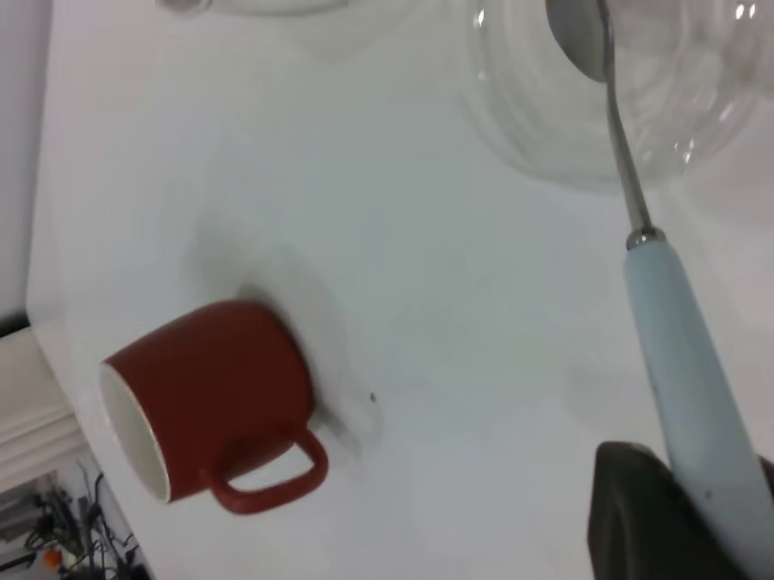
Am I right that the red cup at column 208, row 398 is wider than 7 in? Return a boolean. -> False
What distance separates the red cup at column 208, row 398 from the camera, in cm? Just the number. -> 36
